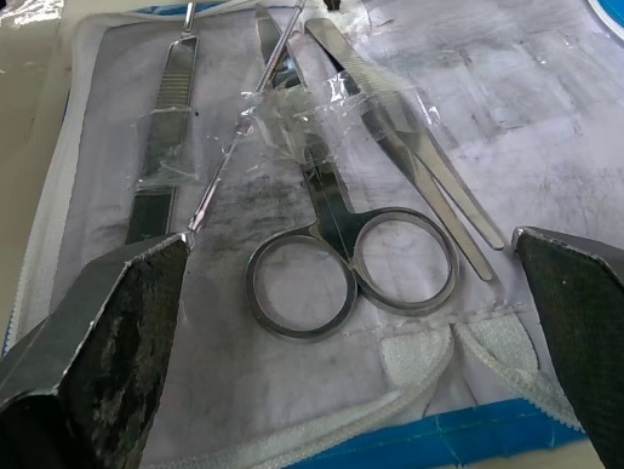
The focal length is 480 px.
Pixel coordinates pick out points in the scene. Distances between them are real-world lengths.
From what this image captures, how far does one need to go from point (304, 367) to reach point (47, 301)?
5.4cm

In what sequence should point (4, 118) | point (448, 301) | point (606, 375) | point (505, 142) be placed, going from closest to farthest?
point (606, 375)
point (448, 301)
point (505, 142)
point (4, 118)

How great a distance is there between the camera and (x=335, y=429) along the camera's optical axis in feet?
0.260

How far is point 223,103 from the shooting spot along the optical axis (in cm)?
12.8

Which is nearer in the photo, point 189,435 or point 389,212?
point 189,435

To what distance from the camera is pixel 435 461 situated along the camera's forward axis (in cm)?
7.7

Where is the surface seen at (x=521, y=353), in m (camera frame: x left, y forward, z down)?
(-0.037, 0.085, 0.021)

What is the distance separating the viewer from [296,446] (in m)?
0.078

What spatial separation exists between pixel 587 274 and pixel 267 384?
0.188 feet

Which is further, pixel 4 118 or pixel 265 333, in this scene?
pixel 4 118

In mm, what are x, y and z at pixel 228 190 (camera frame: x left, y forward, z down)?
(20, 112, -10)

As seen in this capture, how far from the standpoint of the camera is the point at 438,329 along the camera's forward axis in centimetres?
8.7

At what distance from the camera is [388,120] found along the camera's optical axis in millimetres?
120

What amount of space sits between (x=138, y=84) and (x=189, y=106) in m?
0.019

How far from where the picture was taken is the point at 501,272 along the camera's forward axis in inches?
3.73

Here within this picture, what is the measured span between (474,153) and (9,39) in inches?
6.55

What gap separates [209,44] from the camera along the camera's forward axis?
0.144m

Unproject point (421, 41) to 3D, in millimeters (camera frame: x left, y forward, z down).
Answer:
(-33, 141, -58)

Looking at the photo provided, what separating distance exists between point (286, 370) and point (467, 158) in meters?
0.065

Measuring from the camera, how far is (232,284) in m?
0.099

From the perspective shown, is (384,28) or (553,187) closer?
(553,187)

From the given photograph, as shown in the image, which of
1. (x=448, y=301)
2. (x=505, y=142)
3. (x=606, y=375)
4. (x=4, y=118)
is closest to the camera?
(x=606, y=375)

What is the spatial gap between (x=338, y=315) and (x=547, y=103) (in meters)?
0.077
